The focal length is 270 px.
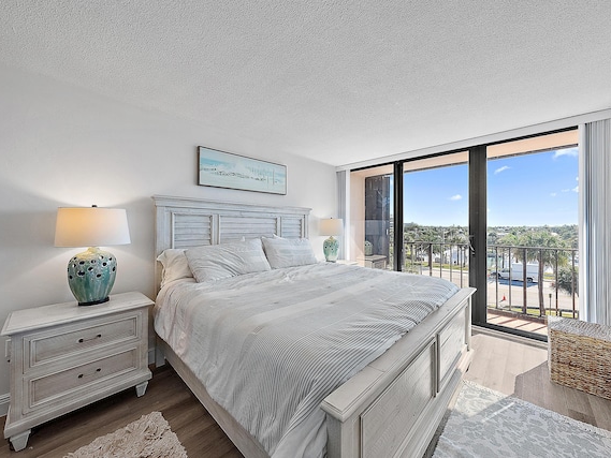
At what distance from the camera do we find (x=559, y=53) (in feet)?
5.28

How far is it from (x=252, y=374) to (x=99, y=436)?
1.26 meters

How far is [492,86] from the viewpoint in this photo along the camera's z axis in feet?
6.57

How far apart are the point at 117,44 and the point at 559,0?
2.40 metres

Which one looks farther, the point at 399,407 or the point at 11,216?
the point at 11,216

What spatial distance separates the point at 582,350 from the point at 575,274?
138 centimetres

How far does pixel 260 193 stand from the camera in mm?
3505

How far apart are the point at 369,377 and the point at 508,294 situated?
11.3 feet

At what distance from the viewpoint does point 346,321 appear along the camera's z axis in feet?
4.62

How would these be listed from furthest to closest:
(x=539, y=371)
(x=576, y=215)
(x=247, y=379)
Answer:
1. (x=576, y=215)
2. (x=539, y=371)
3. (x=247, y=379)

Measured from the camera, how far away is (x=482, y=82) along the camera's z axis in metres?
1.95

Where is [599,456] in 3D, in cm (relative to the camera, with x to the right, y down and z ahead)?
(163, 126, 143)

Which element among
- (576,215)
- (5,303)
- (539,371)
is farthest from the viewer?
(576,215)

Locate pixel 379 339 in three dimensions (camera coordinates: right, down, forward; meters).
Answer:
(0.36, 0.53, 1.27)

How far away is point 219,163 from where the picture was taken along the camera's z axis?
10.1ft

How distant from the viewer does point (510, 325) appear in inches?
125

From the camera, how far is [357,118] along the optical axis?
2.66 meters

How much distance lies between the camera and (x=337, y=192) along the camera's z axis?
15.5ft

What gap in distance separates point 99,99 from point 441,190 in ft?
12.9

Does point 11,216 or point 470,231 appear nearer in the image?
point 11,216

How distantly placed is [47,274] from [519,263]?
488 cm

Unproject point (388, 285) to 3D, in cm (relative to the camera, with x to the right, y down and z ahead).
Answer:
(68, 47, 217)

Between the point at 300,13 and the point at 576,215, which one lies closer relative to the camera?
the point at 300,13
